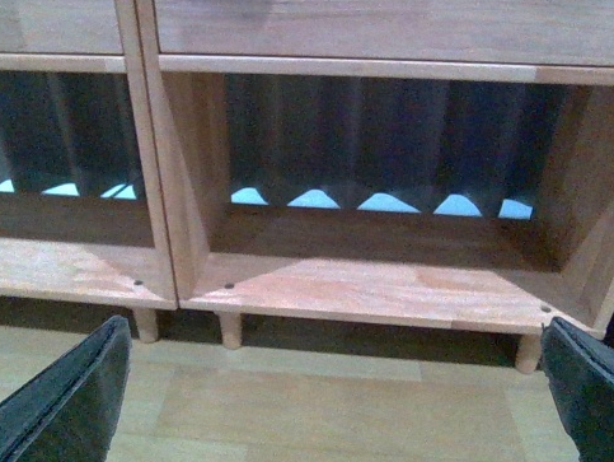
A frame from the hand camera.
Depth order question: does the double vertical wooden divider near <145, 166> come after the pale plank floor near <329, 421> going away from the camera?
no
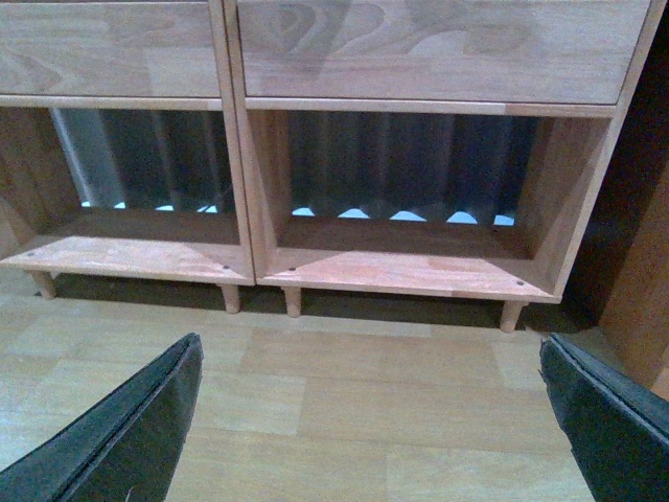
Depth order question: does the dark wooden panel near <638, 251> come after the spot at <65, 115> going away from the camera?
no
